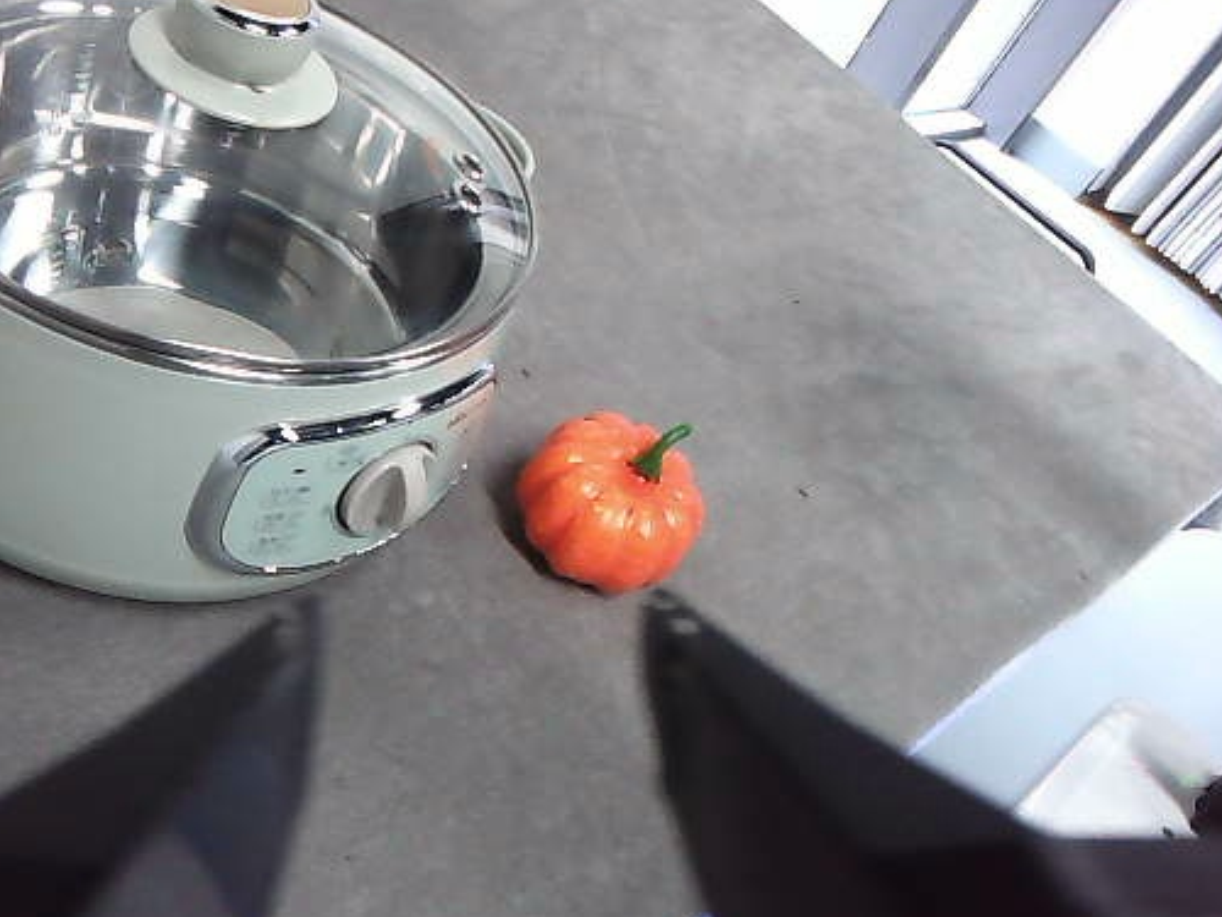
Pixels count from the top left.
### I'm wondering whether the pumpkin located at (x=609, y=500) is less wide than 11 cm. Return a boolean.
True

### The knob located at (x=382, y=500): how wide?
About 3 cm

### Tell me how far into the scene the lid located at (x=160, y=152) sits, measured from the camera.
About 47 cm

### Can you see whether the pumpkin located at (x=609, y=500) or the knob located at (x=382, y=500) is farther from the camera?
The pumpkin

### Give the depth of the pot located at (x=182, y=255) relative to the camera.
About 51 cm

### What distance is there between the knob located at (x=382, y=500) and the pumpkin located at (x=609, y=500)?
About 13 cm

